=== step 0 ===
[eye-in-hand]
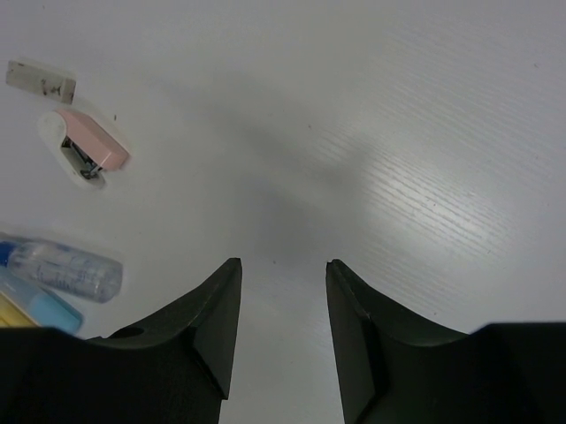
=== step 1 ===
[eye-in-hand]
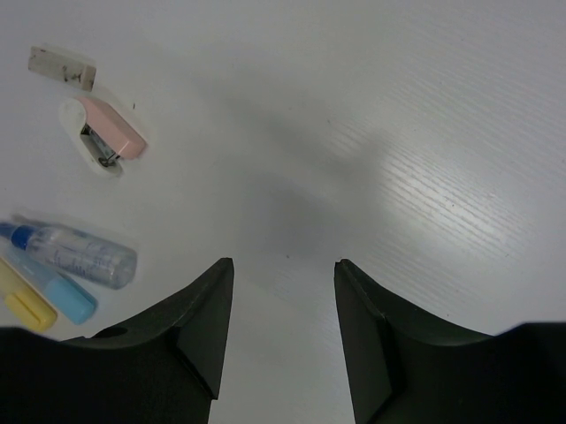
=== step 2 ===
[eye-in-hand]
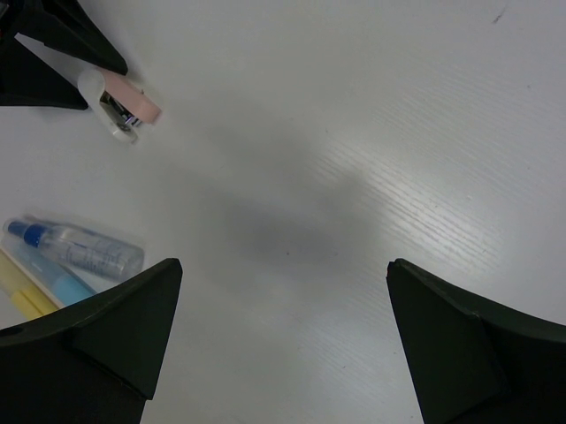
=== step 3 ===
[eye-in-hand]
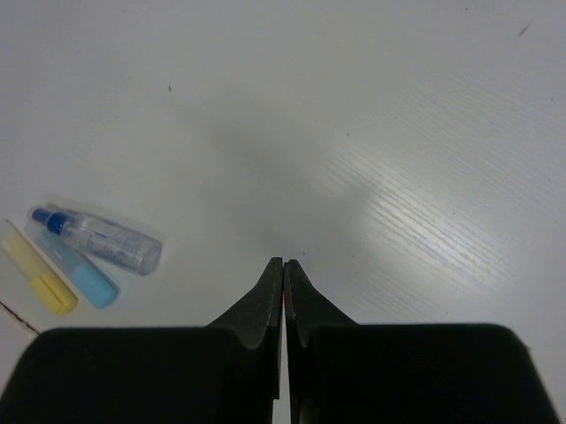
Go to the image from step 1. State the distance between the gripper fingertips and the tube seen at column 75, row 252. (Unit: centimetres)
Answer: 22.8 cm.
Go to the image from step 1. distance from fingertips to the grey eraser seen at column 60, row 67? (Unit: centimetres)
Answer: 27.2 cm.
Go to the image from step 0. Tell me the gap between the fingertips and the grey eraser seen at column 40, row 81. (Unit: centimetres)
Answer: 27.8 cm.
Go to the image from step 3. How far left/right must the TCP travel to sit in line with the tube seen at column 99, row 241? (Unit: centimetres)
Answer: 16.7 cm to the left.
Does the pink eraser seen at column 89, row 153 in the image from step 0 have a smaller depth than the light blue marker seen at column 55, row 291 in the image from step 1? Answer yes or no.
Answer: Yes.
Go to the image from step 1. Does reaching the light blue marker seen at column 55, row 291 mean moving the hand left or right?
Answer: Left.
